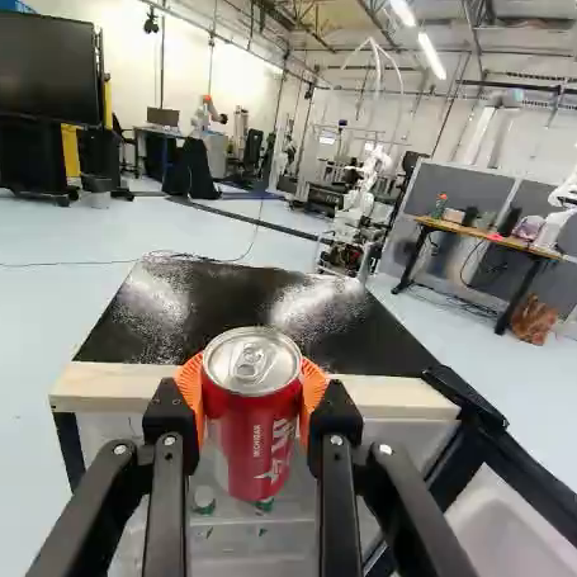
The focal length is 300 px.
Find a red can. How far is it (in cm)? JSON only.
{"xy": [252, 363], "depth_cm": 17.8}
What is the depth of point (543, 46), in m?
5.214
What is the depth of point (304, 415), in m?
0.155
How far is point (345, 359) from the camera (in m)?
0.397
